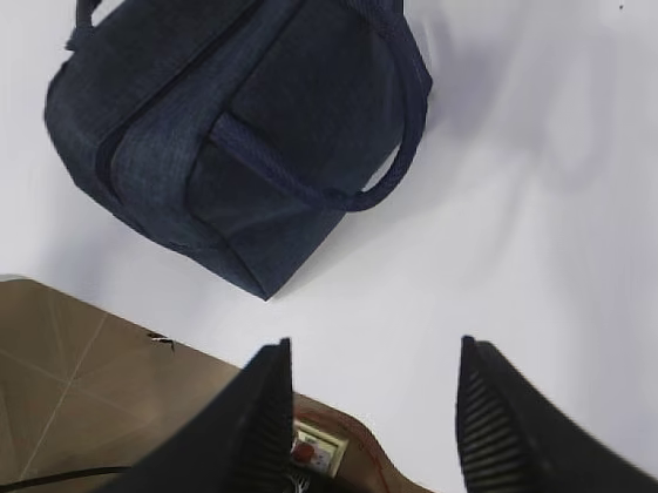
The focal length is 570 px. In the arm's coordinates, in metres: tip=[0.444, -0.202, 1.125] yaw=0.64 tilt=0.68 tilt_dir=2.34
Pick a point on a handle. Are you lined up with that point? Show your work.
Handle: at (232, 135)
Going straight down, the gripper lands at: (408, 399)
Offset right in the image ≈ -0.087 m
Offset up in the image ≈ 0.137 m
Image right, in the arm's axes = (cos(yaw), sin(yaw)) = (cos(0.64), sin(0.64)) = (0.802, 0.597)
Image up, in the arm's axes = (-sin(yaw), cos(yaw)) = (-0.597, 0.802)
Move = offset right × image right + offset up × image up = -0.087 × (0.802, 0.597) + 0.137 × (-0.597, 0.802) = (-0.152, 0.058) m
Target = tip + move = (0.444, -0.202) + (-0.152, 0.058) = (0.292, -0.144) m
Length of the move = √((-0.152)² + 0.058²) = 0.163 m
Lined up (within 0.02 m)? 0.163 ≥ 0.02, so no
